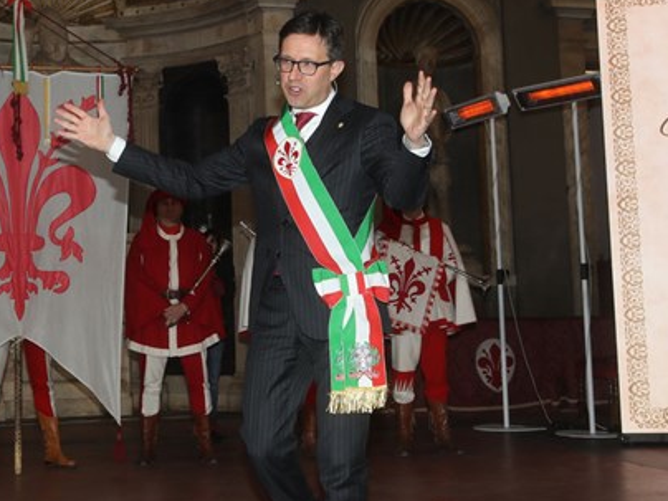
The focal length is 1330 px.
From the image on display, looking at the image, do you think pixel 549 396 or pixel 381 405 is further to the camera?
pixel 549 396

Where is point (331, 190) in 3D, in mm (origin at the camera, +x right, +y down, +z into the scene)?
(-6, -162, 3611)

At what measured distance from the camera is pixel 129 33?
12475 millimetres

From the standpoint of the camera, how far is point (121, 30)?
12.5 metres

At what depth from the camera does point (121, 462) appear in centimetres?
813

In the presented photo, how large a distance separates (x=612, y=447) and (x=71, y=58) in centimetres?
669

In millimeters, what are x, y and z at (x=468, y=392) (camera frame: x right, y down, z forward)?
(1151, 1214, 11303)

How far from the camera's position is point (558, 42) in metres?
12.3

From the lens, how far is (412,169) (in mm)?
3480

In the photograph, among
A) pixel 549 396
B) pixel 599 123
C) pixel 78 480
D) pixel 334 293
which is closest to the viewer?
pixel 334 293

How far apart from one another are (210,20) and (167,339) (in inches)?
190

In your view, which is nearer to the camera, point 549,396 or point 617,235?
point 617,235

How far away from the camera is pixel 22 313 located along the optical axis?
307 inches

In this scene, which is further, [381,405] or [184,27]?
[184,27]

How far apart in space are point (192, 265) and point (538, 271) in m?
4.64

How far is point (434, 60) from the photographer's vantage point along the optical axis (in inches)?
498

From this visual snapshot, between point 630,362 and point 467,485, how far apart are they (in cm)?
188

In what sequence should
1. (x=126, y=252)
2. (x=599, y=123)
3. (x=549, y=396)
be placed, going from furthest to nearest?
(x=599, y=123) > (x=549, y=396) > (x=126, y=252)

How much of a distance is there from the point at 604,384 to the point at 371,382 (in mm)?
8060

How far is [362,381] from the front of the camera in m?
3.51

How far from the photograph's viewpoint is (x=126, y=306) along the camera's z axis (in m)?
8.29

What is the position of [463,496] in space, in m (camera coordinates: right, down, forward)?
(0.59, 1.12, 6.04)

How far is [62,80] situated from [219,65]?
13.0 ft
